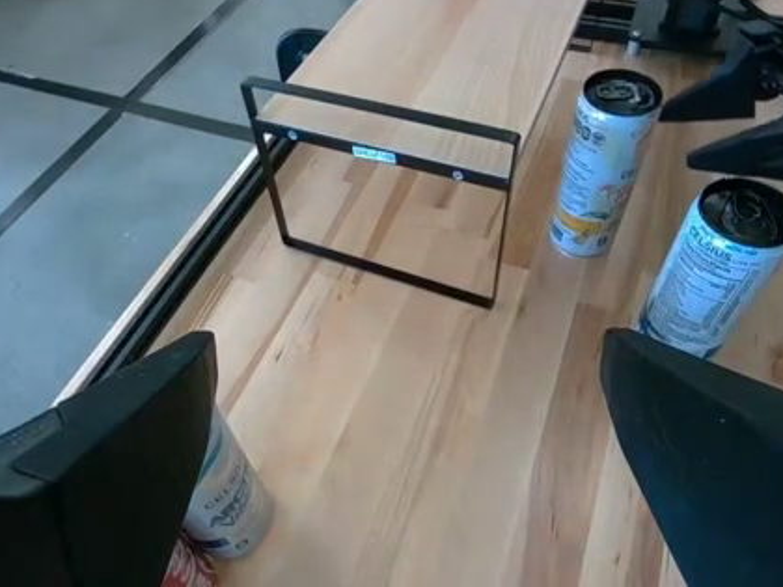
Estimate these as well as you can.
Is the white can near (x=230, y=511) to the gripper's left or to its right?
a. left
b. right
a
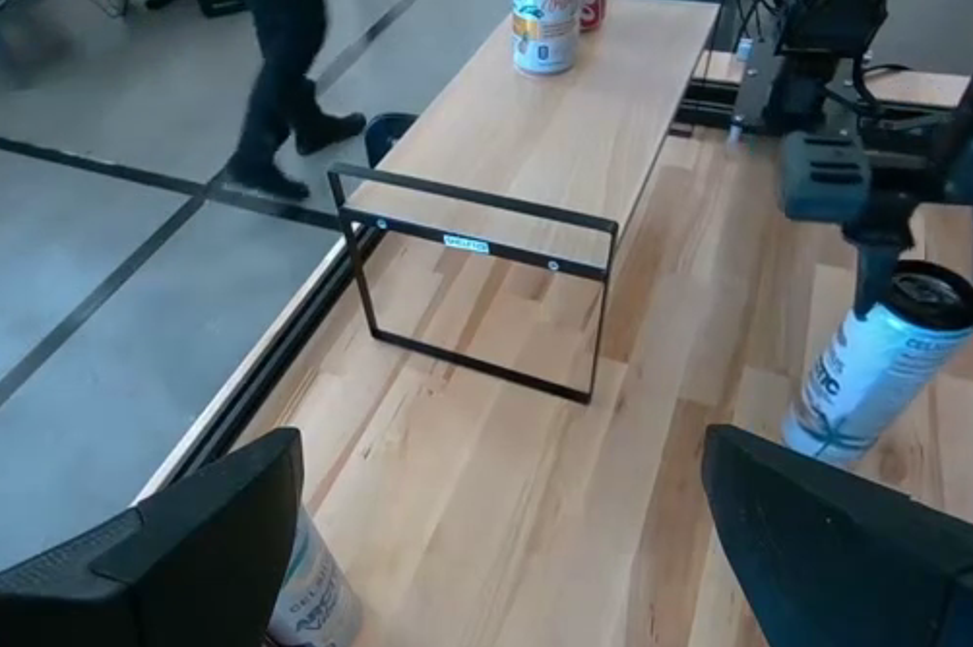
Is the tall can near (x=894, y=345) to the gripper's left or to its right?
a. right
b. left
a
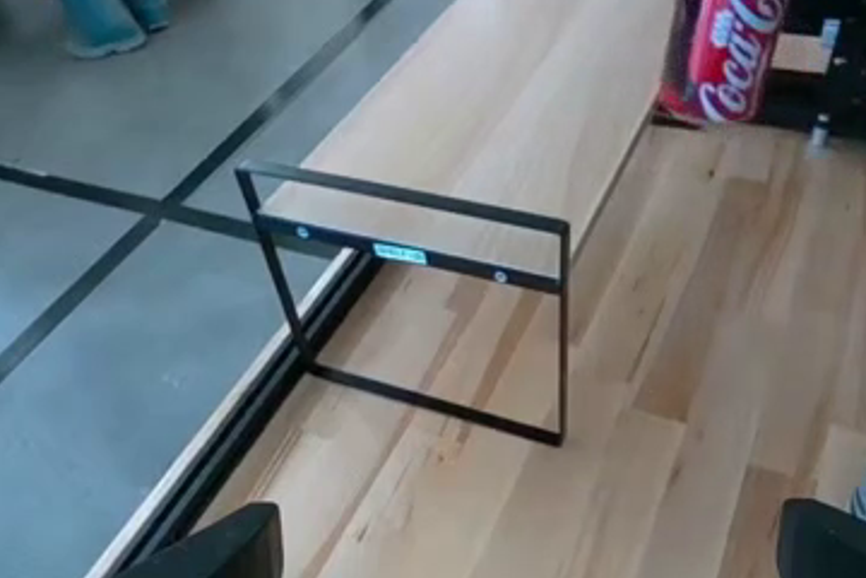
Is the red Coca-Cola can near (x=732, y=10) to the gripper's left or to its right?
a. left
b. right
b
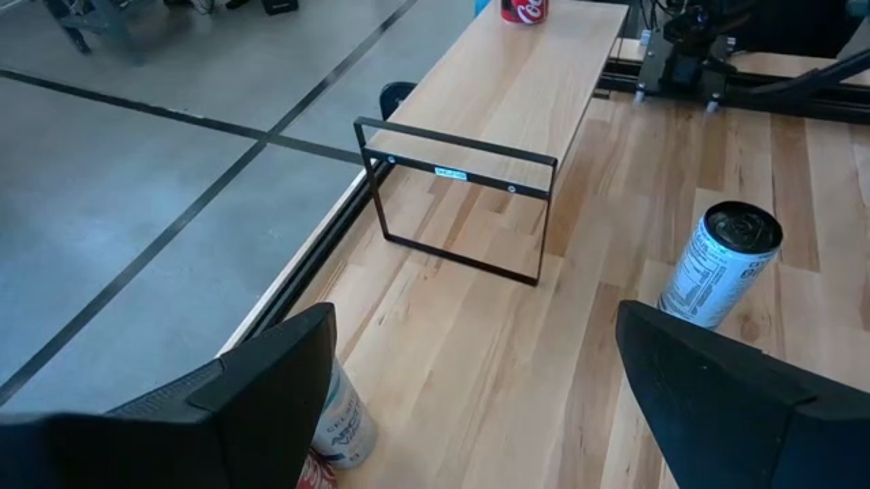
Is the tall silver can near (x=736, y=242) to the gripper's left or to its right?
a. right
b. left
a
